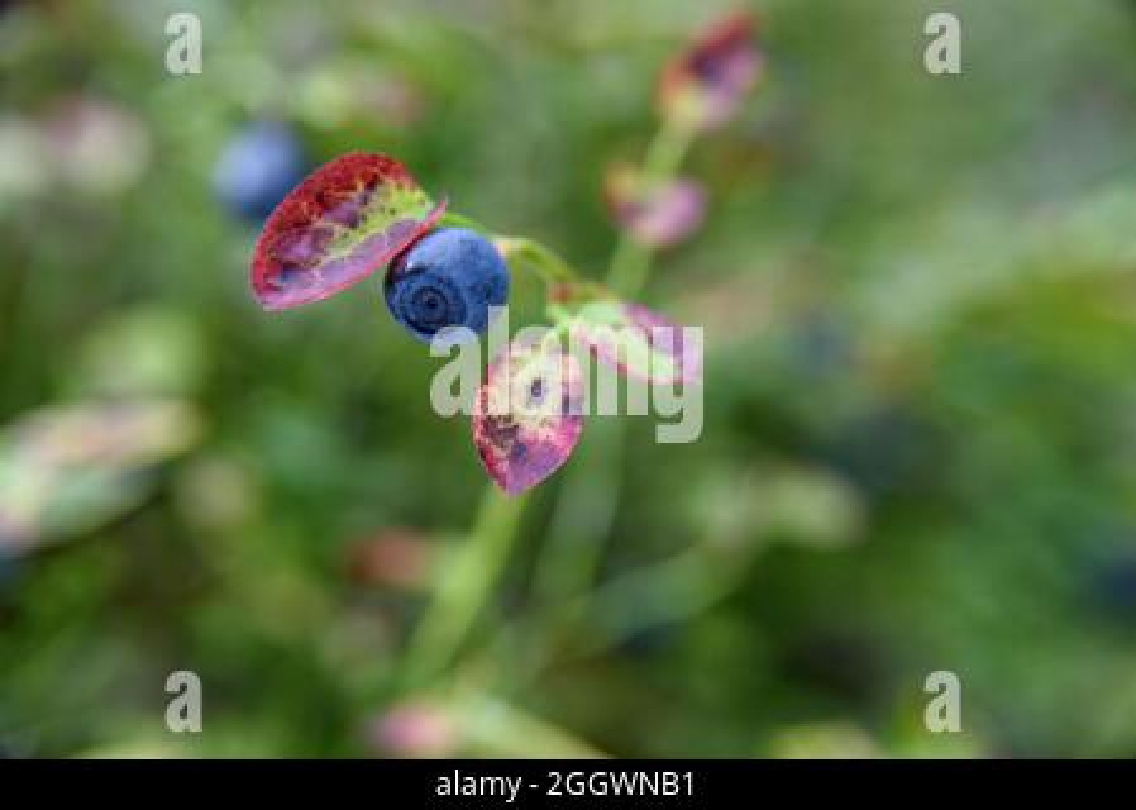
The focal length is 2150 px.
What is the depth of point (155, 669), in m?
0.207
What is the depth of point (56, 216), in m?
0.221
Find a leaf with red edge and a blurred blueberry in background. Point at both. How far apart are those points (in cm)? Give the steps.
Leaf with red edge: at (340, 229), depth ≈ 13.0 cm
Blurred blueberry in background: at (259, 170), depth ≈ 18.8 cm
Gap across the image ≈ 1.6 cm
Depth gap = 18.8 - 13.0 = 5.8 cm
Straight-line distance = √(gap across the image² + depth gap²) = √(1.6² + 5.8²) = 6.0 cm
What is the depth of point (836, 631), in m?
0.222
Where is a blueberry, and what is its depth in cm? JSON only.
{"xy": [446, 282], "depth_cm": 12.9}
